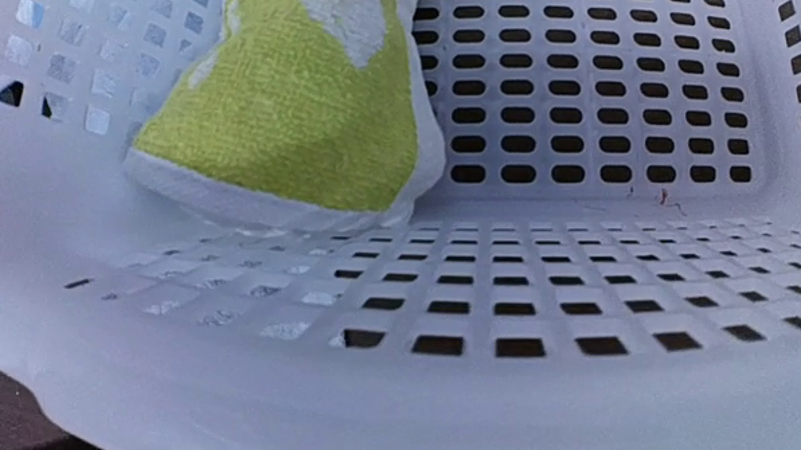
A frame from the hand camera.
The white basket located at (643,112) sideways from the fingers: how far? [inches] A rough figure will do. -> Right by 3 inches
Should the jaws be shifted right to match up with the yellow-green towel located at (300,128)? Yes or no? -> No
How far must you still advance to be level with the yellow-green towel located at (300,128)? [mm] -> 25 millimetres
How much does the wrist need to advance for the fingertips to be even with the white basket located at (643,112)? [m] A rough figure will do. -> 0.08 metres
